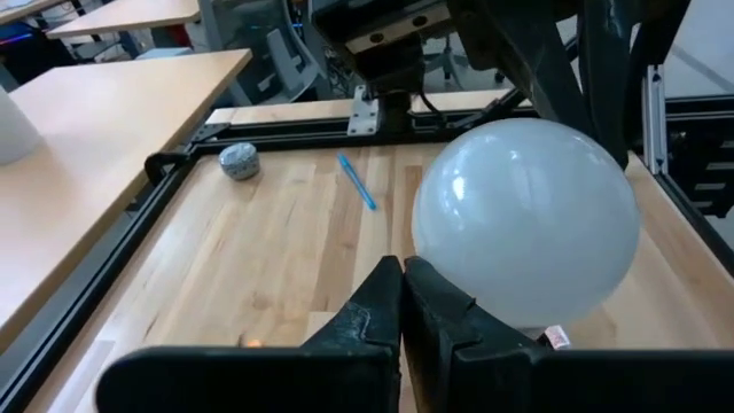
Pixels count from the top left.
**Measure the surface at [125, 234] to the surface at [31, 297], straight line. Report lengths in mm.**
156

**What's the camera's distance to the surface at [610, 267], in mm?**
96

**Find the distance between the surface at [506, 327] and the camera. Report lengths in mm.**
64

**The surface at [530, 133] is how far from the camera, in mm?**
102

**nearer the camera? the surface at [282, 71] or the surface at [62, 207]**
surface at [62, 207]

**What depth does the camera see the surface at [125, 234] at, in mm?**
518

